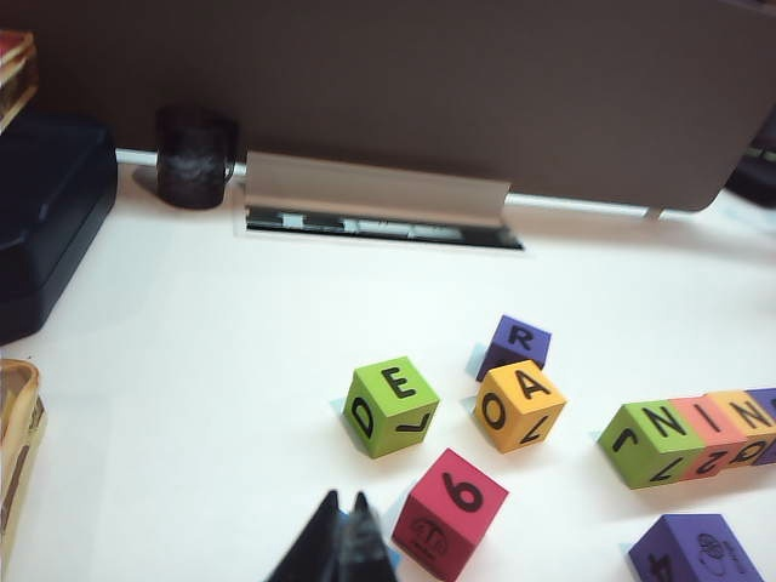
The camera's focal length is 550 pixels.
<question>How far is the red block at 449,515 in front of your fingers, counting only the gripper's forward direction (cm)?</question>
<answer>16 cm</answer>
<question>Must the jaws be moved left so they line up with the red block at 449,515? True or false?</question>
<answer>False</answer>
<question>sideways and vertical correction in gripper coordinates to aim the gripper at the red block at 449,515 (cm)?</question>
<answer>4 cm to the right / 20 cm down</answer>
